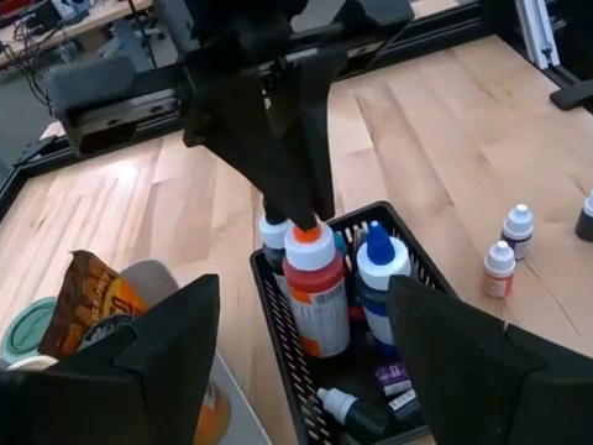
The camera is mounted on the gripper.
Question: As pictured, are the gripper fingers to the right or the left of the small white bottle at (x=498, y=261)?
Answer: Left.

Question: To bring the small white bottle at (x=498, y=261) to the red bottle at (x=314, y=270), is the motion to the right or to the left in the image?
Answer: Left.

